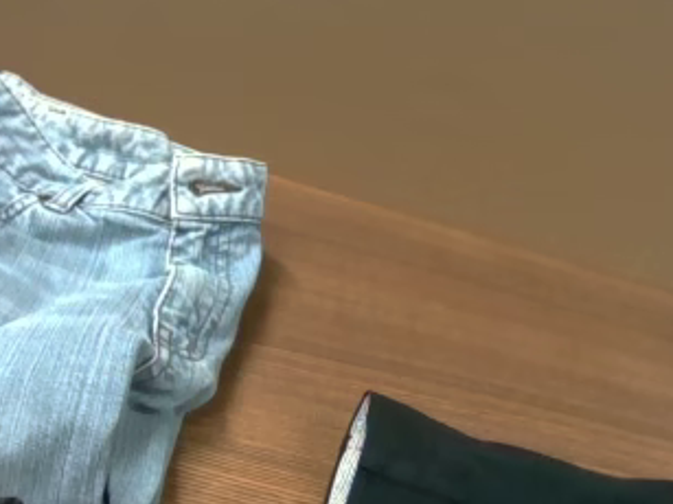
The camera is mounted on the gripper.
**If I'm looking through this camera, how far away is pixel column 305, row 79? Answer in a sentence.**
That's 58.2 centimeters.

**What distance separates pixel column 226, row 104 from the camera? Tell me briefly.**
Around 59.9 centimeters.

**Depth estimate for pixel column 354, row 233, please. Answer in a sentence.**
Its depth is about 56.3 centimeters.

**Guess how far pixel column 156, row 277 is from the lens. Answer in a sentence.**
Pixel column 156, row 277 sits about 36.7 centimeters away.

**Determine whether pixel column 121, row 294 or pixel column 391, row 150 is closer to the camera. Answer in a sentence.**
That's pixel column 121, row 294.

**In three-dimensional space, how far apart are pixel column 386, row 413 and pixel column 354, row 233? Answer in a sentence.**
They're about 23.5 centimeters apart.

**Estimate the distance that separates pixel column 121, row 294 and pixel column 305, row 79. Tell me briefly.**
approx 30.3 centimeters

